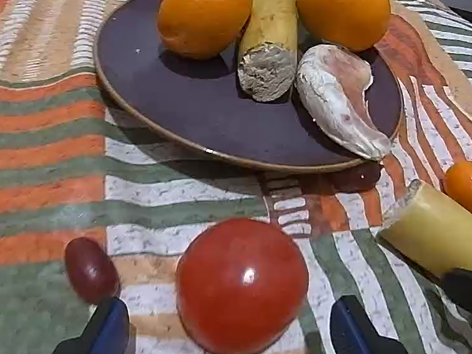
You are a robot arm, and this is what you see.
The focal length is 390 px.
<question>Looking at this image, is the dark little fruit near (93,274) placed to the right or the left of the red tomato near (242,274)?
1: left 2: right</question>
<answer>1</answer>
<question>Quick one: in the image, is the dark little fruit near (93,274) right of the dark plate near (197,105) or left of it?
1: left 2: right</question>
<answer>1</answer>
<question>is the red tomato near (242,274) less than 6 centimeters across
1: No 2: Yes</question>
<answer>2</answer>
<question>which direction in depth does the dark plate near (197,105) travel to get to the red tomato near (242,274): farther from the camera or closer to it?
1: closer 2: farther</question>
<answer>1</answer>
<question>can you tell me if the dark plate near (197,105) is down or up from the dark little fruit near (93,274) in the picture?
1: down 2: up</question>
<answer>2</answer>
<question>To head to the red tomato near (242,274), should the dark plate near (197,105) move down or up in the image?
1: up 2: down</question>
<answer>2</answer>
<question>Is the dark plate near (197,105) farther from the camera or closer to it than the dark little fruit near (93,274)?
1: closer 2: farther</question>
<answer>2</answer>
